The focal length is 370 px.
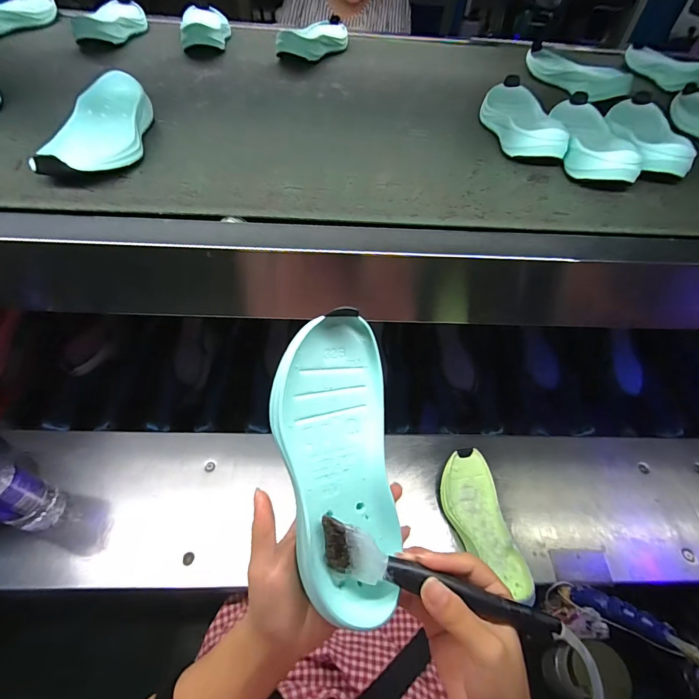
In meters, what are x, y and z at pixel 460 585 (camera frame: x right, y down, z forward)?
(0.077, 0.163, 0.259)

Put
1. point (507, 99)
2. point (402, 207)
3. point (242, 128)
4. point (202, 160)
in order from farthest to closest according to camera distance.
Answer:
point (507, 99) > point (242, 128) > point (202, 160) > point (402, 207)

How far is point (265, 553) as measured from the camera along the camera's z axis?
0.837 feet

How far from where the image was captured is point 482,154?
1.670 ft

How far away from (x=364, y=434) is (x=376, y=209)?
0.25 m

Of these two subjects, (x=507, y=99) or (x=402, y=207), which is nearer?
(x=402, y=207)

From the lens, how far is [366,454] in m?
0.29

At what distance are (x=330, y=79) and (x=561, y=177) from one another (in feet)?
1.40

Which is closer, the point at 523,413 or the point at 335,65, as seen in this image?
the point at 335,65

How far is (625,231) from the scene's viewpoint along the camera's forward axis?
0.41 metres

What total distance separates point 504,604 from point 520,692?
0.150 ft

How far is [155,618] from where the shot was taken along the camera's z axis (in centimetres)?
88.1

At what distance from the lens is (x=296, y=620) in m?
0.26

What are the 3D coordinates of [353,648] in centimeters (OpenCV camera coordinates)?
(0.5, 39.5, 49.5)

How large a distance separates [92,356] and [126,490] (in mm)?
292

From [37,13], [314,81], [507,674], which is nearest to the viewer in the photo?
[507,674]

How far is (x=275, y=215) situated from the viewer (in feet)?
1.28

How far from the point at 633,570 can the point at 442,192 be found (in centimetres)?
64.4

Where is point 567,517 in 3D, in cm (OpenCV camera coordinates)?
(36.9, 28.4, 63.5)

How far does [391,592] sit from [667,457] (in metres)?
0.72

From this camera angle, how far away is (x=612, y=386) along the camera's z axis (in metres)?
0.84

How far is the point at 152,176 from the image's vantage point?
1.391 feet

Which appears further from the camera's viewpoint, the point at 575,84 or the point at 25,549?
the point at 575,84
